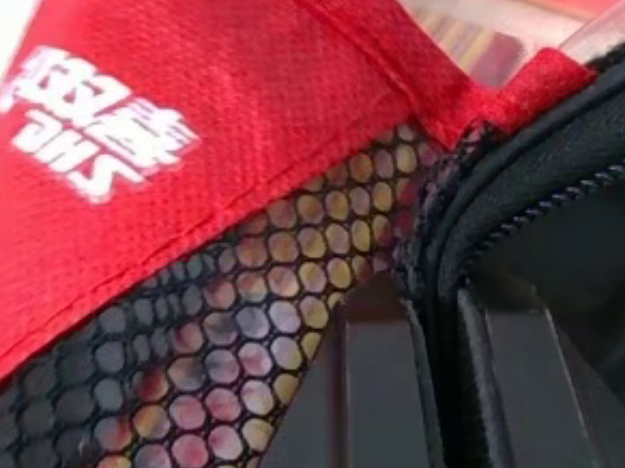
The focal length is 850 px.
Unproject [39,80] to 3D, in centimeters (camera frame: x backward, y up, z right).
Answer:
(-11.2, 2.0, -3.6)

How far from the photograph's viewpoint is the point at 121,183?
103mm

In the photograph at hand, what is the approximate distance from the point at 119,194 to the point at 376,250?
3.2 centimetres

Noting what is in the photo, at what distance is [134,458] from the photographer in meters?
0.093

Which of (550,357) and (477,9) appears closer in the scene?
(550,357)

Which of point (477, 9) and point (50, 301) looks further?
point (477, 9)

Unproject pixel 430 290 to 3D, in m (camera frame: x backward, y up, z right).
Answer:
(-0.093, -0.006, 0.013)

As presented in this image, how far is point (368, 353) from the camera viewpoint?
0.077m

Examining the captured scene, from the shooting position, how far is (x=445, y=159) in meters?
0.102

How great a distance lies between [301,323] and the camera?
0.099m

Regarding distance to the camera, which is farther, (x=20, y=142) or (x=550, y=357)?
(x=20, y=142)

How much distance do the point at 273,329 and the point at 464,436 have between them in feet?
0.102

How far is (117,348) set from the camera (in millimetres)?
98

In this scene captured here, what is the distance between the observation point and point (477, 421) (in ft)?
0.227

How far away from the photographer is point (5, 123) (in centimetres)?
11.2

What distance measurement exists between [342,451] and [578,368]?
0.022 meters
